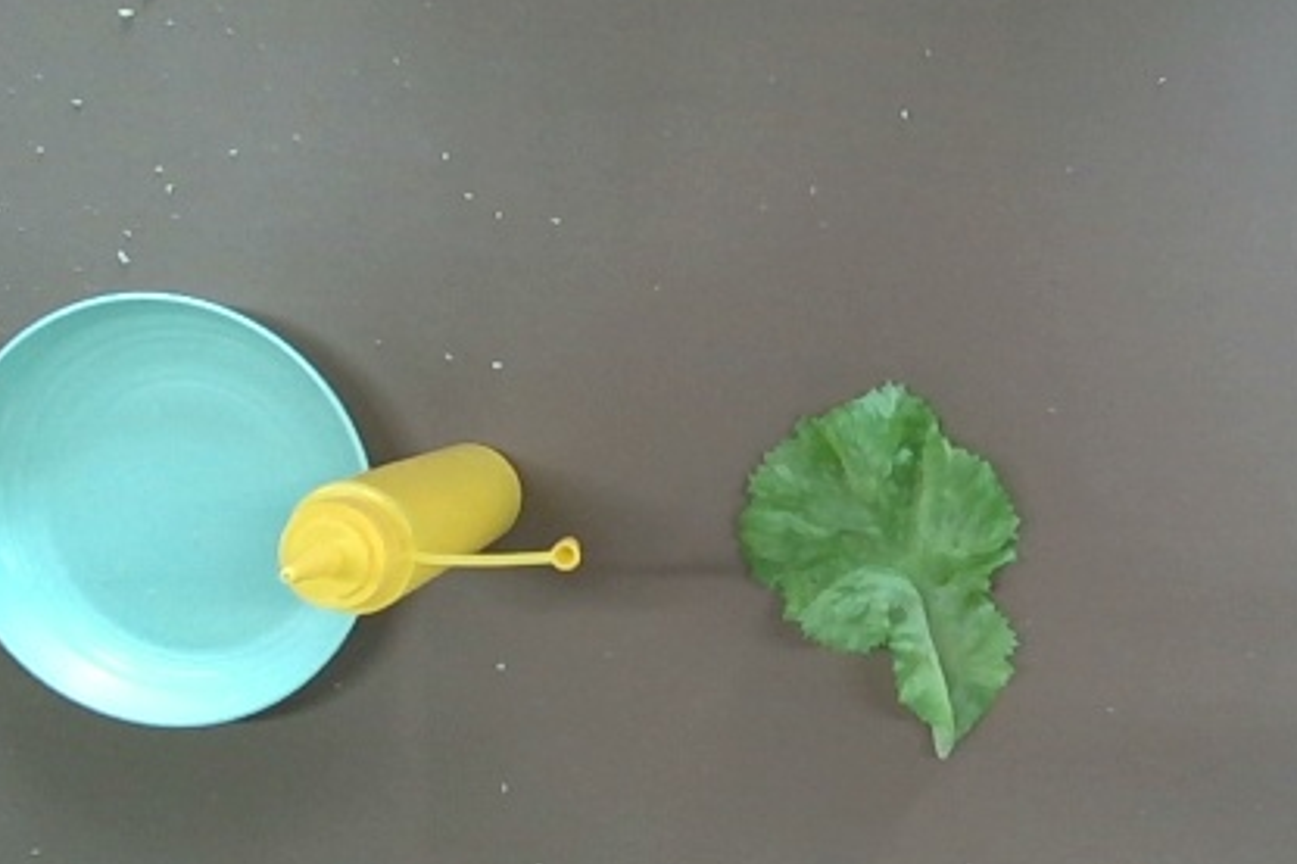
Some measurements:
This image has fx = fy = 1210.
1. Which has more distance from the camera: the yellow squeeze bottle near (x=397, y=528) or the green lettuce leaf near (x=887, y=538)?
the green lettuce leaf
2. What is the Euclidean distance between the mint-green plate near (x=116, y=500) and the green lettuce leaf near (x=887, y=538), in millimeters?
360 millimeters
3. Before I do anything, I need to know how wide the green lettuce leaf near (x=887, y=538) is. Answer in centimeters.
15.0 centimeters
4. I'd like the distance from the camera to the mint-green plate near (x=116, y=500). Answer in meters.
0.560 meters
